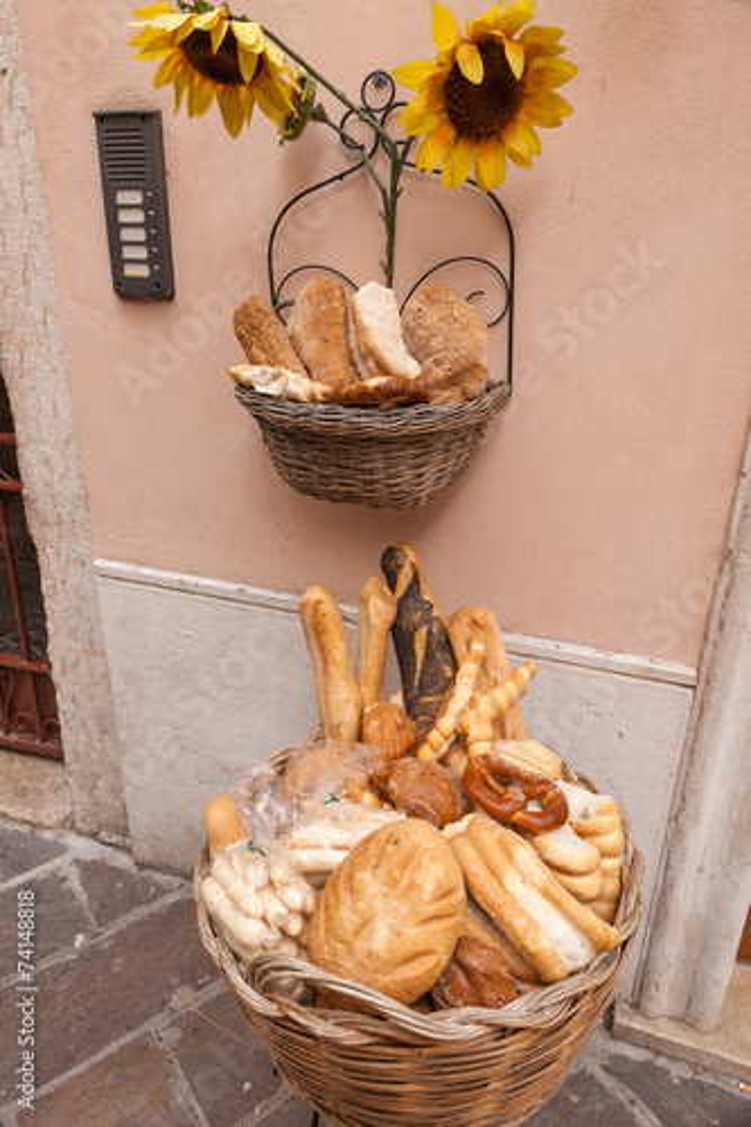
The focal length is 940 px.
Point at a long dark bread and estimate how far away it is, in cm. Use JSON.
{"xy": [418, 636], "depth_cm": 156.0}
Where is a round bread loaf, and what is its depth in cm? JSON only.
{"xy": [391, 911], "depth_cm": 119.2}
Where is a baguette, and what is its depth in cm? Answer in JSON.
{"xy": [332, 666], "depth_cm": 155.7}
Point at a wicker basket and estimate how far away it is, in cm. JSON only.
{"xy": [373, 447], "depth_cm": 138.5}
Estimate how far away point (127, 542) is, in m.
2.10
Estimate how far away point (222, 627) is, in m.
2.06
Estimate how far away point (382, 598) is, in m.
1.57
